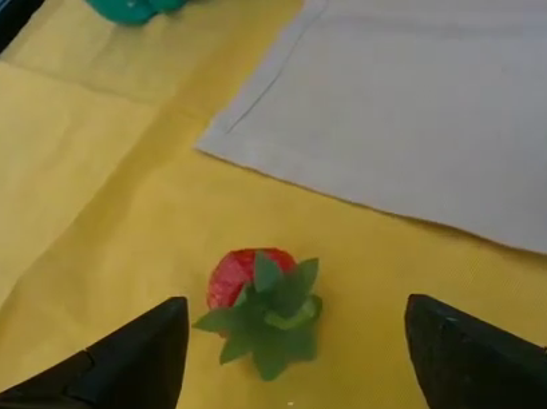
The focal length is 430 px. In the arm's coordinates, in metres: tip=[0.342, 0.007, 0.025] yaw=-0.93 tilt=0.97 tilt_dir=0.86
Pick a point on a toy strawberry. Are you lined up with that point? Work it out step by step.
Toy strawberry: pixel (261, 300)
Spot straight below the gripper: (310, 355)
Error right in the picture ≈ -0.009 m
Error up in the picture ≈ 0.010 m
Picture right, in the arm's axes = (cos(yaw), sin(yaw)) = (cos(-0.93), sin(-0.93)) = (0.598, -0.802)
Picture up, in the arm's axes = (-sin(yaw), cos(yaw)) = (0.802, 0.598)
Move = error right * picture right + error up * picture up = -0.009 * (0.598, -0.802) + 0.010 * (0.802, 0.598) = (0.003, 0.013) m
New position = tip + move = (0.342, 0.007) + (0.003, 0.013) = (0.345, 0.020) m
Distance to move = sqrt(0.003^2 + 0.013^2) = 0.013 m
Lined up (within 0.02 m)? 0.013 < 0.02, so yes
